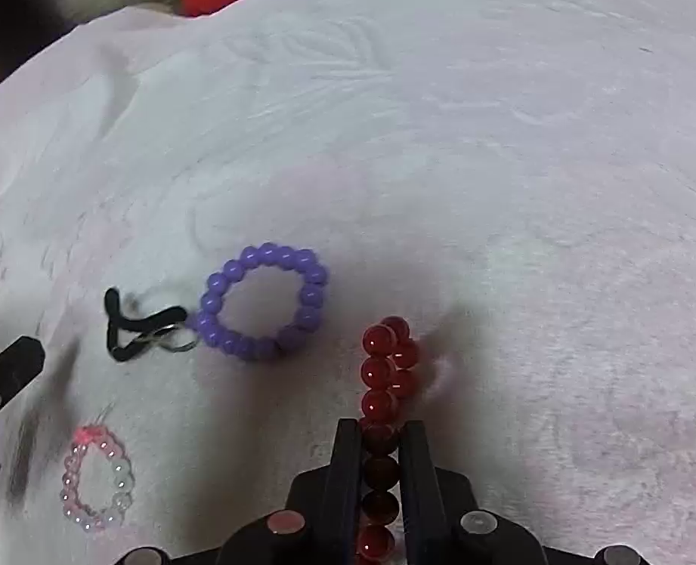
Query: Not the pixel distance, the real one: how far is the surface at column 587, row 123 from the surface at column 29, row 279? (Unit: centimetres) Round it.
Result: They're about 36 cm apart.
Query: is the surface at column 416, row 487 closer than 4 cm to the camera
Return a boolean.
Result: false
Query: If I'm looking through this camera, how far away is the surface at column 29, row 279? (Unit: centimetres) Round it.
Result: I'd estimate 28 cm.
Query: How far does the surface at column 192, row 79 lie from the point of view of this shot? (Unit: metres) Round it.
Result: That's 0.36 m.
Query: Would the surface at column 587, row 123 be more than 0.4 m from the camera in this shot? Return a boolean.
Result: false
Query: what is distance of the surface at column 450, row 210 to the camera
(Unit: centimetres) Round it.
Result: Estimated at 18 cm.
